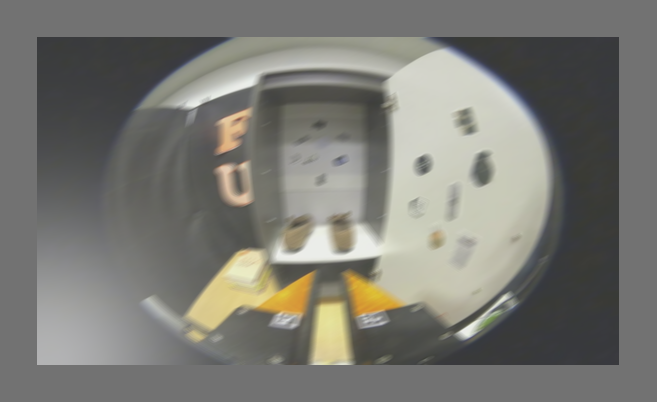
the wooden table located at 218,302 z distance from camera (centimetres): 41.7
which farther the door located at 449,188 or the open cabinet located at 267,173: open cabinet
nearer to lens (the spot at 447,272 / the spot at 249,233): spot at 447,272
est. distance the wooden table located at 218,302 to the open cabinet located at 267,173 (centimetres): 68.0
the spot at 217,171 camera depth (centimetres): 90.3
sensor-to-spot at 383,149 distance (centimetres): 43.0
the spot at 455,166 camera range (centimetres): 16.1
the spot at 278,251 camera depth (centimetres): 45.2
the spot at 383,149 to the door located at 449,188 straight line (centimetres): 29.6
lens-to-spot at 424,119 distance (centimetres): 20.5
